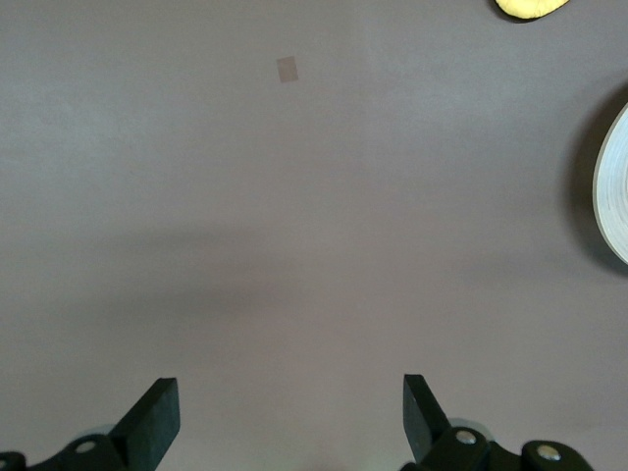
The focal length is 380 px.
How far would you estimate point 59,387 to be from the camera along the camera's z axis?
0.59 m

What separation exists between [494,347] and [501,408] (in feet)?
0.36

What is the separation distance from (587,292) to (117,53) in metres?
0.73

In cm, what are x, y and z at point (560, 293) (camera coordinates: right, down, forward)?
(36.0, 8.0, 55.7)

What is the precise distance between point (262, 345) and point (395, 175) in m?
0.32

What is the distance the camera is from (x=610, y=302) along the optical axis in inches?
22.06

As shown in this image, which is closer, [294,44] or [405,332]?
[294,44]

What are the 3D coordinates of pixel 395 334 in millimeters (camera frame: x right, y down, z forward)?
(119, 142, 571)

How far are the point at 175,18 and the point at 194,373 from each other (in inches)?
19.67

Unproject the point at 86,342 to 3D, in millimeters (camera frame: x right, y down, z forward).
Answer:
(-352, 158, 576)

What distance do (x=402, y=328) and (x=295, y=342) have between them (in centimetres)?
16.2

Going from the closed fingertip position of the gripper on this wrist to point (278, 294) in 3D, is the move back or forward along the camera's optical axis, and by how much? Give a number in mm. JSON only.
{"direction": "forward", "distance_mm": 393}

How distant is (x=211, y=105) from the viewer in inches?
19.67

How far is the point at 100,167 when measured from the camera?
0.52 meters

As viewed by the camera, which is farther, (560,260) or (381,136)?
(560,260)

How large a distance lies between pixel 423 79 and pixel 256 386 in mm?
504

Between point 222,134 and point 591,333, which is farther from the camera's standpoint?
point 591,333

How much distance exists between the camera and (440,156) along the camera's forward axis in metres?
0.51

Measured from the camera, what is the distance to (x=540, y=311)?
1.849 feet

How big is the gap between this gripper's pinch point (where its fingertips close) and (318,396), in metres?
0.47

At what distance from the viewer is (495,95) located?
1.630 ft

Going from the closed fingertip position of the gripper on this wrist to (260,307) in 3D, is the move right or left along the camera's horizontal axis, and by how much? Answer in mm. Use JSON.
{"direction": "left", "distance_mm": 73}

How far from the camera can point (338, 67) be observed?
490 millimetres

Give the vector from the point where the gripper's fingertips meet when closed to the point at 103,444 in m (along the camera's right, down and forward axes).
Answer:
(-0.049, -0.005, -0.059)

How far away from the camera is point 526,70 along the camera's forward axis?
0.49 m
